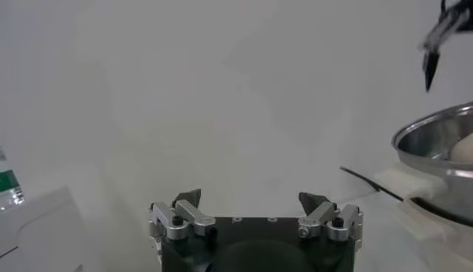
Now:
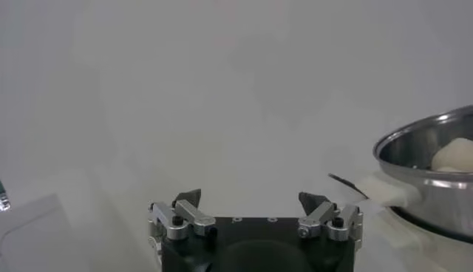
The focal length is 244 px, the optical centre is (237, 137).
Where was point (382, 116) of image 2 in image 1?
[394, 108]
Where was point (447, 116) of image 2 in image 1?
[468, 107]
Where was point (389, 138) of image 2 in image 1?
[407, 129]
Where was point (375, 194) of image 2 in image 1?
[396, 185]
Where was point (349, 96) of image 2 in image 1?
[360, 88]
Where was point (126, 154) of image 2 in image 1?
[136, 148]
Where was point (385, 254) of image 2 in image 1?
[400, 246]
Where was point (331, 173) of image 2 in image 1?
[342, 166]
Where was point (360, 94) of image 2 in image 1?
[372, 87]
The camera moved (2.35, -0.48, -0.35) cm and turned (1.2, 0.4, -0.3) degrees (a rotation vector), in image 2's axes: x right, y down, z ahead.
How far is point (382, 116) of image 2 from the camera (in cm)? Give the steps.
Match in image 1: (394, 108)
Lens distortion: small
Corrected for the turn = (394, 108) rotated by (-1.2, -0.4, 0.3) degrees = (391, 114)
Disparity in x = 391 - 382 = 9 px, too small to triangulate
Depth by eye ≈ 63.4 cm
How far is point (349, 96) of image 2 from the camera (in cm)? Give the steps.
Match in image 1: (360, 88)
Lens distortion: small
Corrected for the turn = (360, 88) rotated by (-1.2, -0.4, 0.3) degrees = (358, 94)
Disparity in x = 358 - 349 = 9 px, too small to triangulate
Depth by eye ≈ 63.1 cm
